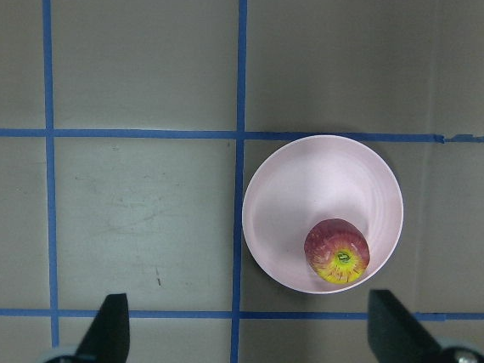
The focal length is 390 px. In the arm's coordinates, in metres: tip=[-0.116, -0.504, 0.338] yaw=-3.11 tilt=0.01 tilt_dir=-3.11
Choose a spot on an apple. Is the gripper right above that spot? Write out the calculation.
Apple: pixel (337, 256)
Going straight down, the gripper lands at: (223, 176)
Offset right in the picture ~ 0.127 m
Offset up in the picture ~ -0.081 m
Picture right, in the arm's axes = (cos(yaw), sin(yaw)) = (cos(-3.11), sin(-3.11)) = (-1.000, -0.032)
Picture up, in the arm's axes = (-sin(yaw), cos(yaw)) = (0.032, -1.000)
Move = offset right * picture right + offset up * picture up = 0.127 * (-1.000, -0.032) + (-0.081) * (0.032, -1.000) = (-0.130, 0.077) m
Goal = tip + move = (-0.116, -0.504) + (-0.130, 0.077) = (-0.246, -0.427) m
Distance to move = sqrt((-0.130)**2 + 0.077**2) = 0.151 m
Lined up (within 0.02 m)? 0.151 >= 0.02, so no
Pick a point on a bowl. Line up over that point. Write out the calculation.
Bowl: pixel (320, 178)
Going straight down, the gripper lands at: (223, 176)
Offset right in the picture ~ 0.124 m
Offset up in the picture ~ -0.003 m
Picture right, in the arm's axes = (cos(yaw), sin(yaw)) = (cos(-3.11), sin(-3.11)) = (-1.000, -0.032)
Picture up, in the arm's axes = (-sin(yaw), cos(yaw)) = (0.032, -1.000)
Move = offset right * picture right + offset up * picture up = 0.124 * (-1.000, -0.032) + (-0.003) * (0.032, -1.000) = (-0.124, -0.001) m
Goal = tip + move = (-0.116, -0.504) + (-0.124, -0.001) = (-0.240, -0.505) m
Distance to move = sqrt((-0.124)**2 + (-0.001)**2) = 0.124 m
Lined up before the move (within 0.02 m)? 0.124 >= 0.02, so no
